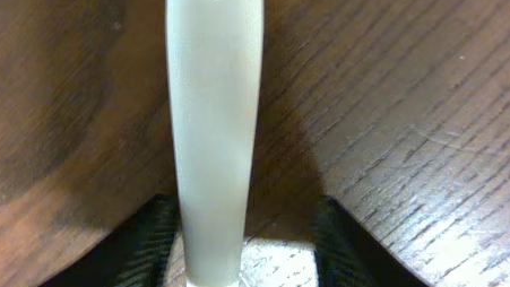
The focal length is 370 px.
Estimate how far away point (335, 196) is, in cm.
9.4
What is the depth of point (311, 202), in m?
0.095
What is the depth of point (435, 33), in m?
0.085
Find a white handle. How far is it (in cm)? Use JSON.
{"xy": [214, 17], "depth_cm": 7.6}
